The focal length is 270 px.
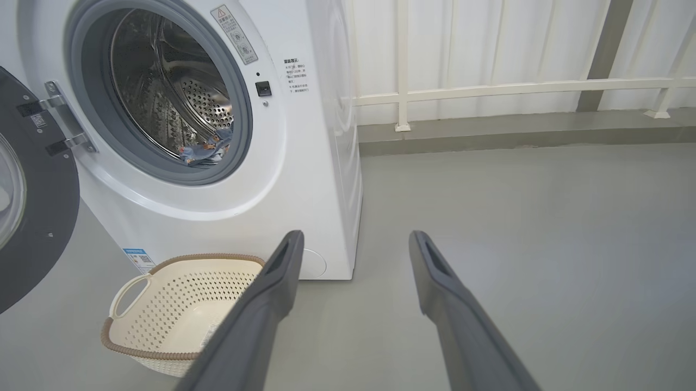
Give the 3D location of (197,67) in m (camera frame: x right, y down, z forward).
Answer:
(-0.377, -0.321, 0.674)

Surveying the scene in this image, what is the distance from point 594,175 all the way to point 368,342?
93.8cm

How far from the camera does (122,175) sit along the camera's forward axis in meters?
0.534

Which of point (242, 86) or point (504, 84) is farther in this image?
point (504, 84)

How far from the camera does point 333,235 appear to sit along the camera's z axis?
1.769ft

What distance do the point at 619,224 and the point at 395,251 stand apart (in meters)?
0.599

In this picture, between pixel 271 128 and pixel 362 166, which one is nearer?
pixel 271 128

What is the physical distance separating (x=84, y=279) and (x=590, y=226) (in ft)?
4.697

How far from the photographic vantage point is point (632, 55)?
38.09 inches

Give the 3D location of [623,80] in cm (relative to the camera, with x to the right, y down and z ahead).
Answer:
(108.6, -44.7, 99.4)

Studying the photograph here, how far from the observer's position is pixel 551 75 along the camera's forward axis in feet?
3.470

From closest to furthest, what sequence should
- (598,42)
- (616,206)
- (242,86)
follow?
(242,86), (616,206), (598,42)

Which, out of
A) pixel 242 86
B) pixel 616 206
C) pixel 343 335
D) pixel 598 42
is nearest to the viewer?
pixel 242 86

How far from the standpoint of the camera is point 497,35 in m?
1.005

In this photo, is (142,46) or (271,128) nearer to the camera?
(271,128)

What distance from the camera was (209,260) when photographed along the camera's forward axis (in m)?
0.587

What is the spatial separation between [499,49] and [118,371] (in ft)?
4.892

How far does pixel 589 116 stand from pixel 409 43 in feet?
2.767

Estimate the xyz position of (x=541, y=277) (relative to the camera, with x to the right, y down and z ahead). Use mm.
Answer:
(434, 186, 584)

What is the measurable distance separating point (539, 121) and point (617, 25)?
415 mm

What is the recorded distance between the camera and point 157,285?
56.4 cm

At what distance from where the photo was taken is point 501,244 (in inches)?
26.86

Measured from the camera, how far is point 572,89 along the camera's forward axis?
1.054m
